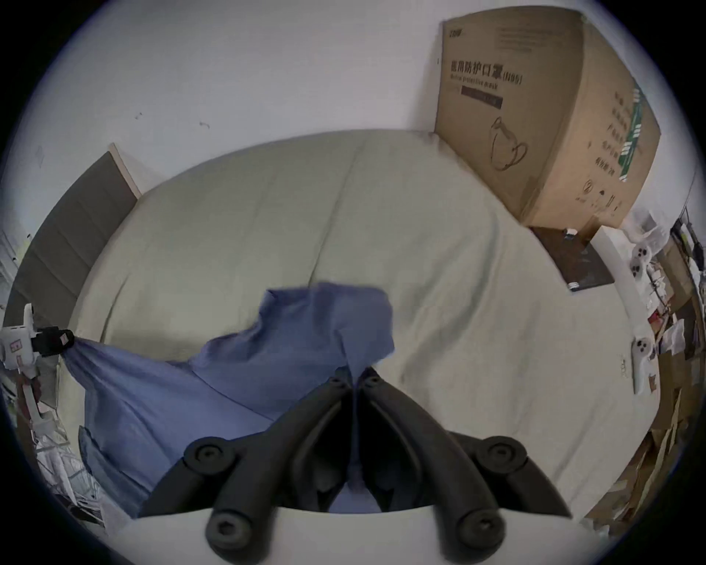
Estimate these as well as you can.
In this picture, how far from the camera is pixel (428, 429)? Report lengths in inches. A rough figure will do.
2 in.

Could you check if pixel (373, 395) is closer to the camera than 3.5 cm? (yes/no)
No.

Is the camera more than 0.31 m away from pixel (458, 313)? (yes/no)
No.

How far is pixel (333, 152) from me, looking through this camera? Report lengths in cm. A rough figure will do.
51 cm.

